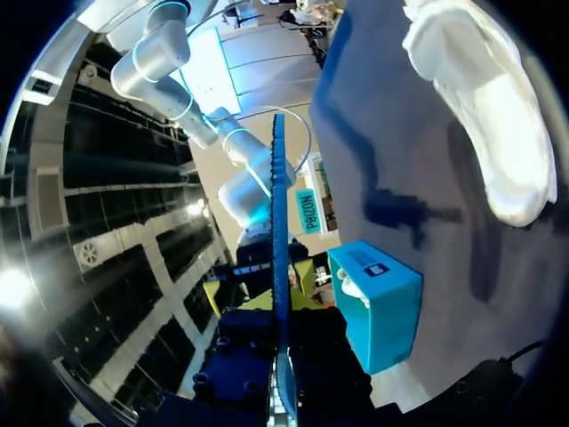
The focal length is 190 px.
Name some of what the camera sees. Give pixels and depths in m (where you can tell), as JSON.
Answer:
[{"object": "shoe", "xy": [479, 116]}, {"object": "insole", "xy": [278, 240], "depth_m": 0.087}]

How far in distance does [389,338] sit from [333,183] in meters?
0.70

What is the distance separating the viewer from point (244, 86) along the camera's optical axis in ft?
5.97

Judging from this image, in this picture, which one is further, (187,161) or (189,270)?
(187,161)

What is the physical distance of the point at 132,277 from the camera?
3154mm

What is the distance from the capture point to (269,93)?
6.041 feet

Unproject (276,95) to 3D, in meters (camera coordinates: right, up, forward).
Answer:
(-0.069, 1.417, 1.853)

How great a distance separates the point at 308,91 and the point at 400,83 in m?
2.06

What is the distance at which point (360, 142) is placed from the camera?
477 mm

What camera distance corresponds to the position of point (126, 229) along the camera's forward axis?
3.27 meters

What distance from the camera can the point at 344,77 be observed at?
401 millimetres

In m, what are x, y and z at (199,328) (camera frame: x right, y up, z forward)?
(-2.675, -3.561, 4.852)

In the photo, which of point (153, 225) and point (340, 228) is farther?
point (153, 225)

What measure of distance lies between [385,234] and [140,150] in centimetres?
583.9

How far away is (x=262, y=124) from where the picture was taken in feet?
6.30

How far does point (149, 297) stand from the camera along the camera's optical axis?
3.47 m

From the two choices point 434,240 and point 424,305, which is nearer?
point 434,240

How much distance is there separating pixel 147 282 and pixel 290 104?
4.78 m
